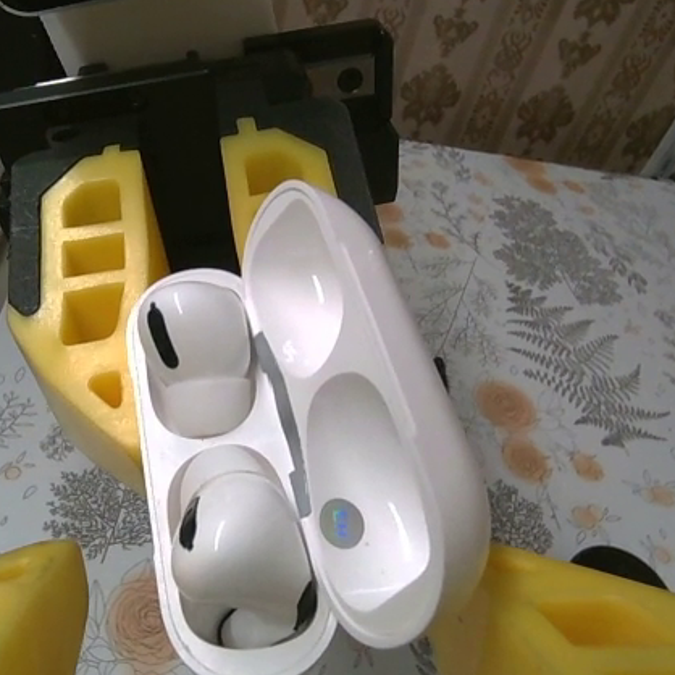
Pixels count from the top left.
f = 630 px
Which half of the frame is the worse place to drop a tool that must not touch the earbud @ (196, 331), left or right?
=> Left
Which half of a mirrored copy of this photo contains the earbud @ (196, 331), right or left?
=> Right
